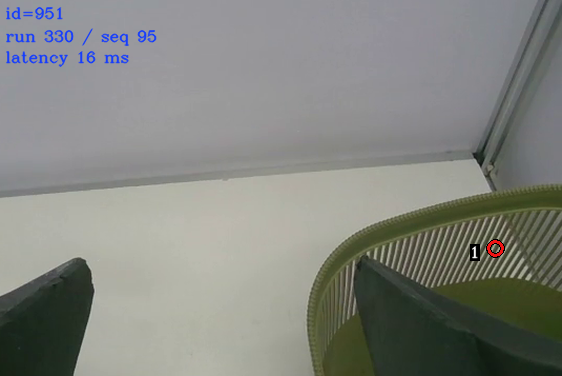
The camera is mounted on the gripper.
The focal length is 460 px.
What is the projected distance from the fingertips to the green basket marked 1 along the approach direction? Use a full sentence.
The fingertips would draw level with the green basket marked 1 after a forward move of 13.4 cm.
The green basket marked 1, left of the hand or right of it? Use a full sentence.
From the hand's current position, the green basket marked 1 is to the right.
